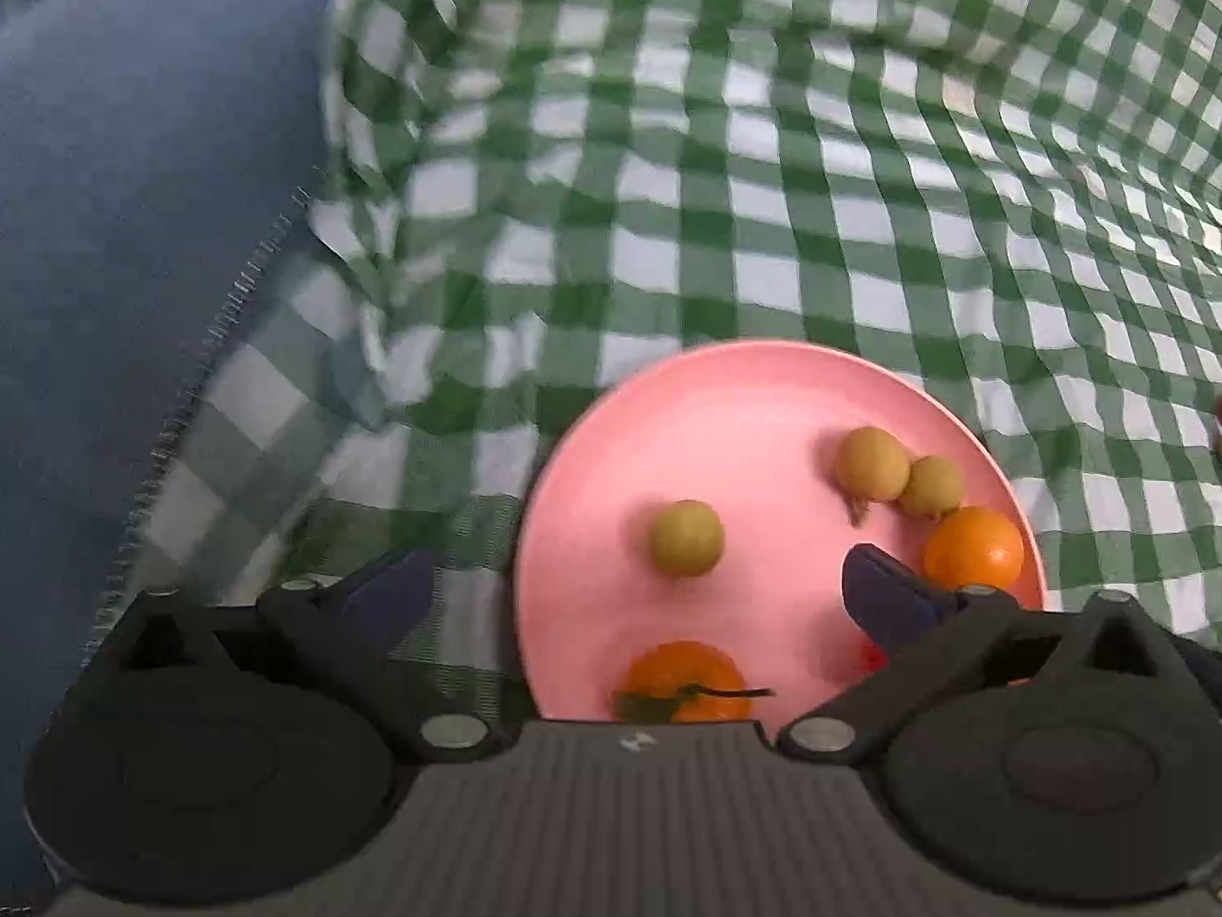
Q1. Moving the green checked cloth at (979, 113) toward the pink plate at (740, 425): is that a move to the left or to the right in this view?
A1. left

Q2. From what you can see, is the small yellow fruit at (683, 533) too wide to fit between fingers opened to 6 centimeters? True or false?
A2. False

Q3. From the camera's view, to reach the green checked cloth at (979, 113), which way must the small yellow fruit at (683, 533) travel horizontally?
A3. right

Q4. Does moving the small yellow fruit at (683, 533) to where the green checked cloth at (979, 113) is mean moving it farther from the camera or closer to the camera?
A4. farther

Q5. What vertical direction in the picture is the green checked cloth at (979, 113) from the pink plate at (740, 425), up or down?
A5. up

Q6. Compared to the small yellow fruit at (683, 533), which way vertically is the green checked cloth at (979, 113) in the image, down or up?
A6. up

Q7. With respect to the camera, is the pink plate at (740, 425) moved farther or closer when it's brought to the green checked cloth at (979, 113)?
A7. farther

